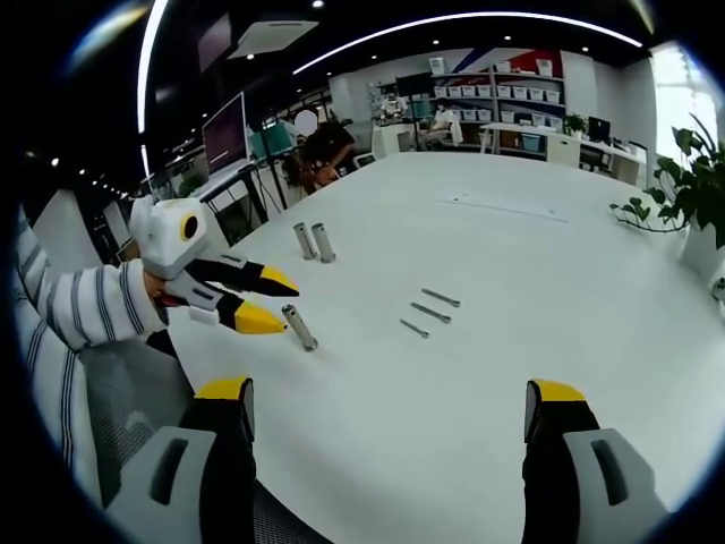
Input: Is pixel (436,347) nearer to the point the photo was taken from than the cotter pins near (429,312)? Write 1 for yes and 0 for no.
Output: 1
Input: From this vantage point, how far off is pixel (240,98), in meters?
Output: ~0.474 m
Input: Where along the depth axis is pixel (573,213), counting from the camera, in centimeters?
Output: ~38.0 cm
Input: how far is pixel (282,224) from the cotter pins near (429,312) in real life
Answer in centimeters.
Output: ~47.1 cm
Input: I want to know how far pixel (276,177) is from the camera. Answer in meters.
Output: ~1.734 m
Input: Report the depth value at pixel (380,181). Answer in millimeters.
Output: ~701 mm
